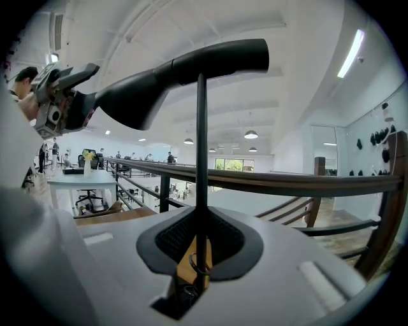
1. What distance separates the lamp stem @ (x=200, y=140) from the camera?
11 centimetres
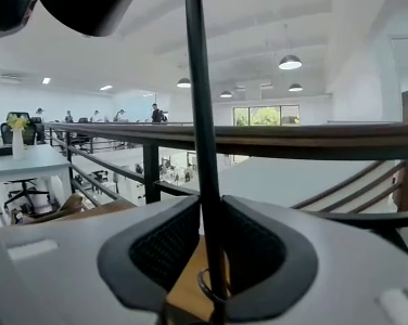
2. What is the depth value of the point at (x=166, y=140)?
57 centimetres
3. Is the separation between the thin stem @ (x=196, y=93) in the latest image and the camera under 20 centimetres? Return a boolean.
True
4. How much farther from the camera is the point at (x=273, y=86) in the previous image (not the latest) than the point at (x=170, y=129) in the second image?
178 centimetres
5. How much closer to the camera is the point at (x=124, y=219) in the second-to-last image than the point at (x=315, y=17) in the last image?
204 centimetres
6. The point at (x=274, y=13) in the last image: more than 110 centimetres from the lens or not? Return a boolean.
True
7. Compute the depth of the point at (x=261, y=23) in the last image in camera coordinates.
298 centimetres
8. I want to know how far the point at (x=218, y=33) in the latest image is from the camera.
361 centimetres
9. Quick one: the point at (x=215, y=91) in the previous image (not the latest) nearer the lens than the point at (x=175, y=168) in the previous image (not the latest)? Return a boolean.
False
